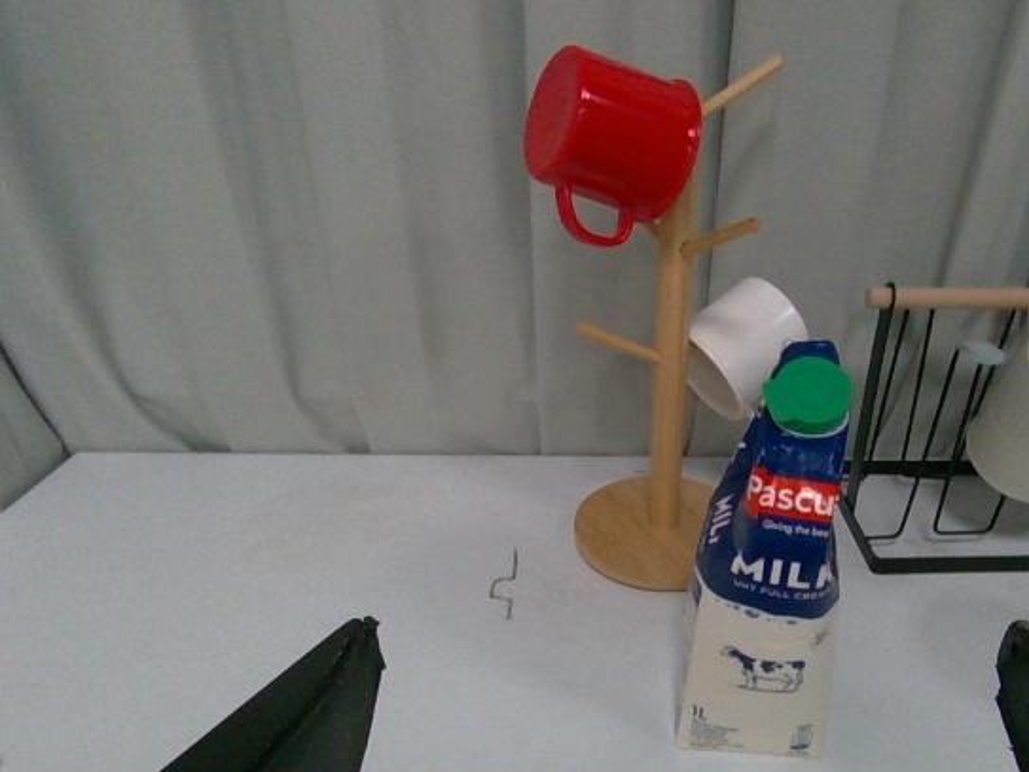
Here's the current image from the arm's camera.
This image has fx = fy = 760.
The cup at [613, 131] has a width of 0.09 metres.
